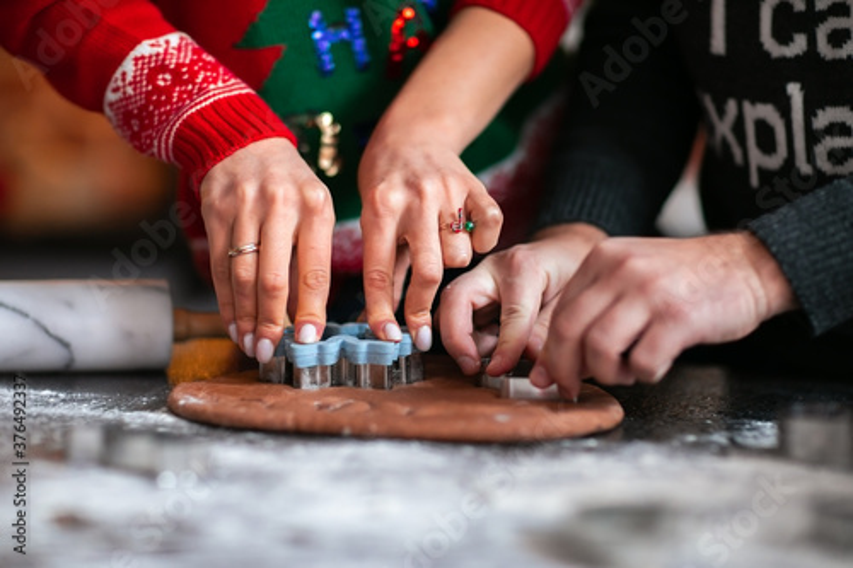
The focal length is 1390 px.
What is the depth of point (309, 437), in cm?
73.0
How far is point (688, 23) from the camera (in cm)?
98.6
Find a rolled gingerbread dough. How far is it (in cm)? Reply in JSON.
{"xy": [386, 408], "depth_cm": 75.2}
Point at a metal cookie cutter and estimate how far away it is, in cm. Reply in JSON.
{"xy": [343, 360], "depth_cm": 81.0}
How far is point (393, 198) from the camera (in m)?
0.83
